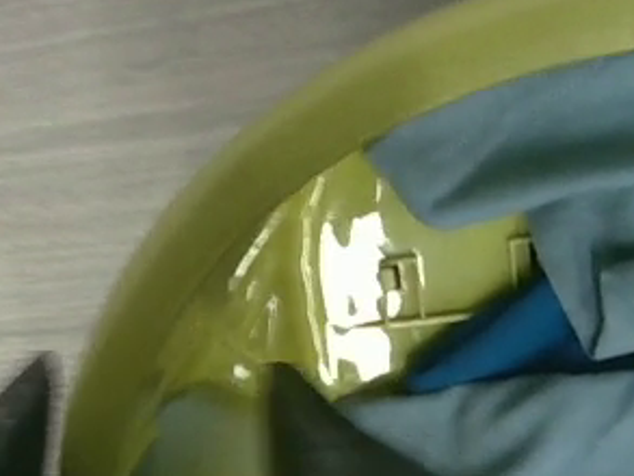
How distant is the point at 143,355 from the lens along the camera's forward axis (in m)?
0.10

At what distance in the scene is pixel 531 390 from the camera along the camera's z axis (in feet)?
0.77

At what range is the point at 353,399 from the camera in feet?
0.84

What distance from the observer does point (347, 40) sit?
0.25m

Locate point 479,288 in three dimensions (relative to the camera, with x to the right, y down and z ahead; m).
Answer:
(0.044, 0.014, 0.246)

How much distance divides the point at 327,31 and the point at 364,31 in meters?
0.01

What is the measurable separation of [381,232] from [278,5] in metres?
0.07

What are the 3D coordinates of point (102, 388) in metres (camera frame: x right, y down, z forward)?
(-0.026, 0.018, 0.100)

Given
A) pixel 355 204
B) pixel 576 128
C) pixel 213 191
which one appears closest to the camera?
pixel 213 191

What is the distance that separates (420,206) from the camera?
0.23 meters

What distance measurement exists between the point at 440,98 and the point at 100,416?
0.05 m

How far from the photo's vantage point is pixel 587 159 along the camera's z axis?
213 millimetres

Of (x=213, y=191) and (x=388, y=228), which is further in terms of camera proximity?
(x=388, y=228)

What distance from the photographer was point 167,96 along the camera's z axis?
26.1cm

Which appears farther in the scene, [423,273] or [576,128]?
[423,273]

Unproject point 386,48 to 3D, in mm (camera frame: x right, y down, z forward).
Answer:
(7, -19, 90)

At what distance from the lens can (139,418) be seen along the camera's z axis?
105 millimetres

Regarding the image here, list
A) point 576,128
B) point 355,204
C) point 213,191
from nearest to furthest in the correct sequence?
point 213,191 < point 576,128 < point 355,204

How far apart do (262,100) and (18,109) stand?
0.262ft

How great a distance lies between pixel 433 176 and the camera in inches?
8.98

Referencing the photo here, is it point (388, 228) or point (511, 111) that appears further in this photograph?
point (388, 228)

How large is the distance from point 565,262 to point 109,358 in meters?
0.16

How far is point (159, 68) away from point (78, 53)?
26 millimetres
